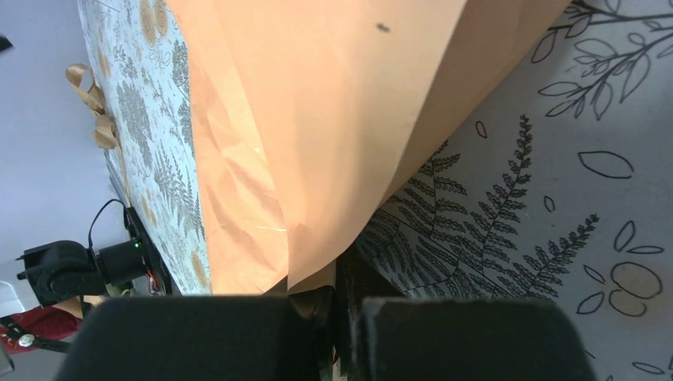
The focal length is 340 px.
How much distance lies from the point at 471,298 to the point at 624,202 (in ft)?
0.177

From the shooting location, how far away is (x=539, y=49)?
0.079m

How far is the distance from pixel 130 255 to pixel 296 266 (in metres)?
0.543

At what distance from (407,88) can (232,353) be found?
0.082m

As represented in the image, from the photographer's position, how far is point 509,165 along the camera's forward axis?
9.1 cm

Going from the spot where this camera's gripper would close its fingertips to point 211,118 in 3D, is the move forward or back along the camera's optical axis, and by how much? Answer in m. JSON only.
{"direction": "forward", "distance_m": 0.042}

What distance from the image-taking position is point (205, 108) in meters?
0.195

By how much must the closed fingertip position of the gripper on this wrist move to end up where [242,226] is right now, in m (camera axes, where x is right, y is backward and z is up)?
(-0.053, -0.040, 0.001)

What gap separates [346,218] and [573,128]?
6.9 centimetres

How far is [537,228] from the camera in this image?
0.293ft

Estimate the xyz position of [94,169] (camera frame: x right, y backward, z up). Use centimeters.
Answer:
(-53.0, -73.2, 5.4)

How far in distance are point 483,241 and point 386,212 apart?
0.039 metres

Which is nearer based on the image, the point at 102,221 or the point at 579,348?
the point at 579,348

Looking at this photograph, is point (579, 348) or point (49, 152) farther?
point (49, 152)

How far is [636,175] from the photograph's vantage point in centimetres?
7.1

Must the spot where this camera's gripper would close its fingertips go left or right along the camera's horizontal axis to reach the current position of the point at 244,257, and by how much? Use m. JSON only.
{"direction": "left", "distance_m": 0.054}

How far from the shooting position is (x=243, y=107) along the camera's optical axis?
16.4 cm

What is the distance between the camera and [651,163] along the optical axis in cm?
6.9

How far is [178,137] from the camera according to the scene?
301mm

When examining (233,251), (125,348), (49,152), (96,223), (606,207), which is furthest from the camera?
(96,223)

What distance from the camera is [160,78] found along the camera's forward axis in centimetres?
29.9

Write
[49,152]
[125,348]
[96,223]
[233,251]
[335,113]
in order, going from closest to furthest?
[125,348], [335,113], [233,251], [49,152], [96,223]

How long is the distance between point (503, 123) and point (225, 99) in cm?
13.5

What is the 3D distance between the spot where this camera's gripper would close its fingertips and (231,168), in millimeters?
75

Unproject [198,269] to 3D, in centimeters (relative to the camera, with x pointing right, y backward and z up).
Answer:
(-15.1, -36.3, -8.0)

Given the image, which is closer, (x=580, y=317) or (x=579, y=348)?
(x=579, y=348)

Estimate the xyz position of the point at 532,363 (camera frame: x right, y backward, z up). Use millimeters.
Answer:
(17, -29, -15)
